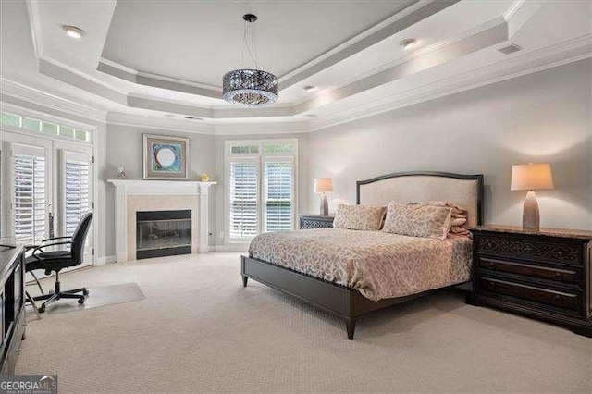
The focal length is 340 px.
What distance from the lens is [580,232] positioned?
320 cm

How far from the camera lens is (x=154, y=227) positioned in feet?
22.2

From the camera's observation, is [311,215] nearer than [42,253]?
No

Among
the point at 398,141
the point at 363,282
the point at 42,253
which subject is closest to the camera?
the point at 363,282

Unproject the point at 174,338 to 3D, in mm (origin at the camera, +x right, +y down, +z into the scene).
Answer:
(-1080, 1252, 3000)

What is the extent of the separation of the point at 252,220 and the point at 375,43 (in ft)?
14.7

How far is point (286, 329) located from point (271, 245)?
1.18 metres

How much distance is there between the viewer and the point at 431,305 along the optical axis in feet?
12.6

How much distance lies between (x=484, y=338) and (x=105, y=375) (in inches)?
119

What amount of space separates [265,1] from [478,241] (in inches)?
134

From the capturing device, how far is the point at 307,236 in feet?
13.7

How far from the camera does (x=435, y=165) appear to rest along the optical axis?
4840 millimetres

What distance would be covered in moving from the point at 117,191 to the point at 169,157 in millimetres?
1194

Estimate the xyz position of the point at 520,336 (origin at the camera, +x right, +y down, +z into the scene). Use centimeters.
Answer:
(197, 122, 297)

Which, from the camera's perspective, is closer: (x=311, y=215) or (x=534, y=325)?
(x=534, y=325)

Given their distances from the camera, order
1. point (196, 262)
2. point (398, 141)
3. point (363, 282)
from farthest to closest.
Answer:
1. point (196, 262)
2. point (398, 141)
3. point (363, 282)

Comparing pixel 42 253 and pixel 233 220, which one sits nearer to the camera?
pixel 42 253

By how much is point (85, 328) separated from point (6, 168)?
271 centimetres

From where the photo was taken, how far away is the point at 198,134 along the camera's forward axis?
7.23 m

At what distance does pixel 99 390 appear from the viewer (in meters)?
2.19

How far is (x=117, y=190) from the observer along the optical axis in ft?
20.6

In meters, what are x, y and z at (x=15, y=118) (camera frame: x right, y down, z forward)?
(-3.83, -1.07, 4.61)

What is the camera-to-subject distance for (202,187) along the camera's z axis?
7180 mm
